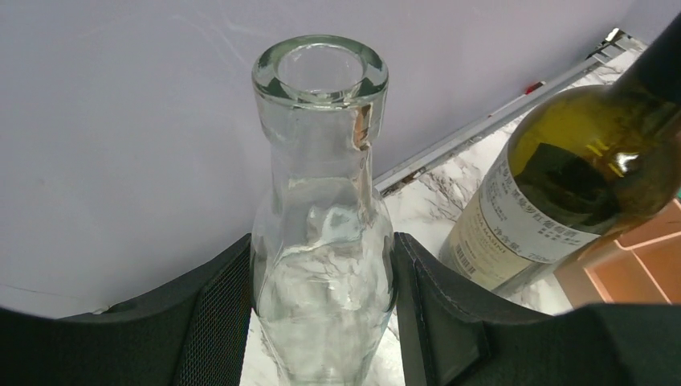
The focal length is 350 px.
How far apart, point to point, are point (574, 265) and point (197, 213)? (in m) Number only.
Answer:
0.319
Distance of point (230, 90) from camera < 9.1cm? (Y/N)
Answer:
N
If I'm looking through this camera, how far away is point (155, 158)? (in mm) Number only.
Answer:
218
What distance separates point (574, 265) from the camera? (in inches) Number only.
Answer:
11.6
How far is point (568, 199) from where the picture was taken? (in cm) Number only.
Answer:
15.5
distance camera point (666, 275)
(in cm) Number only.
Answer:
26.0
